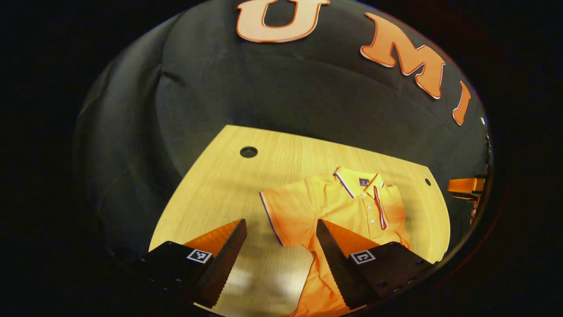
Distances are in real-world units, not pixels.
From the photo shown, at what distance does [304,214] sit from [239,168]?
214 mm

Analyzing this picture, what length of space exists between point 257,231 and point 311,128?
1.394ft

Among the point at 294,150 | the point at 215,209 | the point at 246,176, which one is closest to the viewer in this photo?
the point at 215,209

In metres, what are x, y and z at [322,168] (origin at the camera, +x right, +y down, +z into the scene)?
(0.119, 0.021, 0.405)

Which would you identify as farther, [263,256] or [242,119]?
[242,119]

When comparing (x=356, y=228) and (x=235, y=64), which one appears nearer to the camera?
(x=356, y=228)

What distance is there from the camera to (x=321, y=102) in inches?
16.17

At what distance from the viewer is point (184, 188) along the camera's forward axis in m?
0.290

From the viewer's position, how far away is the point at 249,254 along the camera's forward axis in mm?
208

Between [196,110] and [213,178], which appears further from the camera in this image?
[196,110]

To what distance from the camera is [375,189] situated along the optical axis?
13.28 inches

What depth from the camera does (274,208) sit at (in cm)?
29.2

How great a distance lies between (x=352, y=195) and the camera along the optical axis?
32.9 centimetres

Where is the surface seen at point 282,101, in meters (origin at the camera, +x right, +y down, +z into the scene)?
(0.001, -0.228, 0.430)

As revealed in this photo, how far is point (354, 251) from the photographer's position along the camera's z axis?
0.076 metres

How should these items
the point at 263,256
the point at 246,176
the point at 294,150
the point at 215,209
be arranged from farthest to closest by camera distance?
the point at 294,150 → the point at 246,176 → the point at 215,209 → the point at 263,256

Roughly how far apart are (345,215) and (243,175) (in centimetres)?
27.9

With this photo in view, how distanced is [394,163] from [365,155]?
0.168 m

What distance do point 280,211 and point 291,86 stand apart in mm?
401

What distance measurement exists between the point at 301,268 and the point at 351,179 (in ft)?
0.972

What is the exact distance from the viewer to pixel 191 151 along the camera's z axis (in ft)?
1.919

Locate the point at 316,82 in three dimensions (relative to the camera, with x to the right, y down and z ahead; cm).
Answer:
(10.3, -27.5, 35.8)

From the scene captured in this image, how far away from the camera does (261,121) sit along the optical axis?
0.504m
